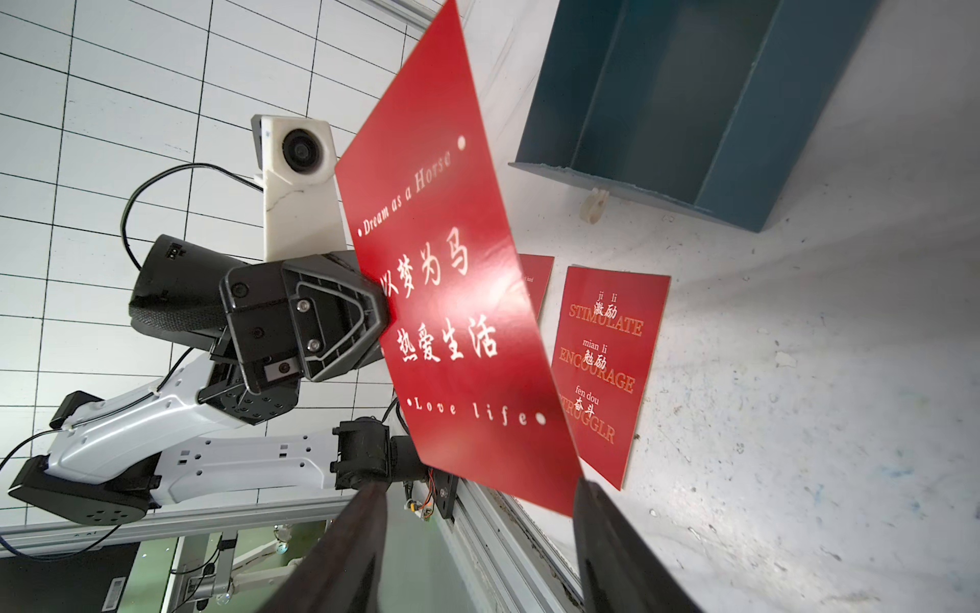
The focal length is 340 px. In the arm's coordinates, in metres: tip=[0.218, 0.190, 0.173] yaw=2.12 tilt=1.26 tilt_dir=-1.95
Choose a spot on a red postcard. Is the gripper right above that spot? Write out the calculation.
Red postcard: at (423, 205)
Going straight down, the gripper lands at: (545, 499)
Error right in the picture ≈ 0.002 m
Error up in the picture ≈ 0.084 m
Picture right, in the arm's axes = (cos(yaw), sin(yaw)) = (cos(2.12), sin(2.12)) = (-0.522, 0.853)
Picture up, in the arm's axes = (-sin(yaw), cos(yaw)) = (-0.853, -0.522)
Move = error right × picture right + error up × picture up = 0.002 × (-0.522, 0.853) + 0.084 × (-0.853, -0.522) = (-0.073, -0.042) m
New position = tip + move = (0.218, 0.190) + (-0.073, -0.042) = (0.145, 0.148) m
Distance to move = √((-0.073)² + (-0.042)²) = 0.084 m
Lined up (within 0.02 m)? 0.084 ≥ 0.02, so no
